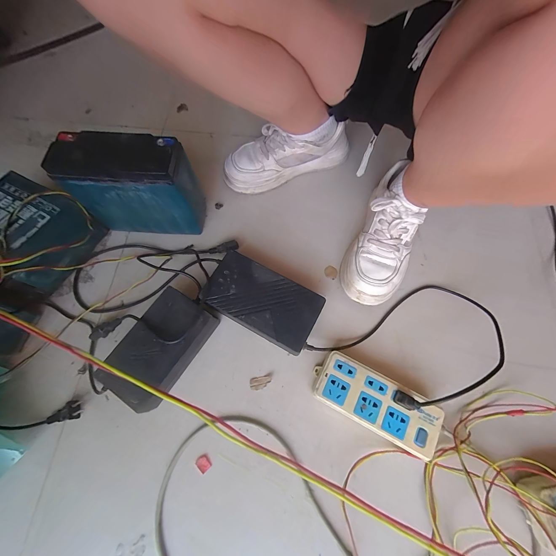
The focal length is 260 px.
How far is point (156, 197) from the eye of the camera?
0.382 m

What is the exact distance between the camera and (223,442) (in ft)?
1.261

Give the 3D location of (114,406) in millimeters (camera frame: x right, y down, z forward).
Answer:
(-256, 201, 399)

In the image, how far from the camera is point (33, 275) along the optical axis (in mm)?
390

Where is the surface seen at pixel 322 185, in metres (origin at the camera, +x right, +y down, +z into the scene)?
(0.095, -0.198, 0.548)

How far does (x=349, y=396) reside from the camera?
1.233ft

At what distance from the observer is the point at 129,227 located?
1.574ft

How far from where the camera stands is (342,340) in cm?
43.5

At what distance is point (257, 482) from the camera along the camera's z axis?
36.7 cm

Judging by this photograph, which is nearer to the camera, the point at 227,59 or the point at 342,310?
the point at 227,59

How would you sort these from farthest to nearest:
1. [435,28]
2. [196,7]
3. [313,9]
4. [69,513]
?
[69,513]
[435,28]
[313,9]
[196,7]

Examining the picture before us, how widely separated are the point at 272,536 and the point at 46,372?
0.415m

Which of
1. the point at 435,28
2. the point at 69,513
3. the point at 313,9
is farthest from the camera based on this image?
the point at 69,513

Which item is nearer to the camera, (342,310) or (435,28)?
(435,28)

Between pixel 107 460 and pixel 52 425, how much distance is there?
9.6cm

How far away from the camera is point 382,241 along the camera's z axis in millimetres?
413

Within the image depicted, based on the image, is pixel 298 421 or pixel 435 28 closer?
pixel 435 28

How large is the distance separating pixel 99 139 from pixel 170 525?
1.770ft

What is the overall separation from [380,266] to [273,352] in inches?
8.88

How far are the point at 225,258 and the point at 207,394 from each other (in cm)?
21.7

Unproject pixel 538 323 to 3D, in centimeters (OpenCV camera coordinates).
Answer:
(45.8, 8.0, 44.8)

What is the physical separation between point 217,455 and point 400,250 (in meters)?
0.426

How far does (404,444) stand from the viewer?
13.87 inches
